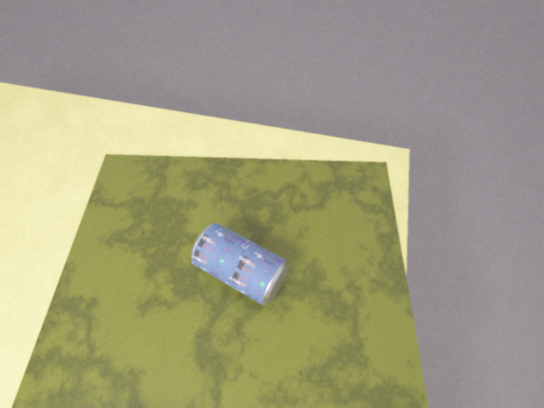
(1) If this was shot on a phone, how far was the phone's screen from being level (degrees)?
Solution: 33°
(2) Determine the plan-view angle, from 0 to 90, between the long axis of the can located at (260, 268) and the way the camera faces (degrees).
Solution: 60°
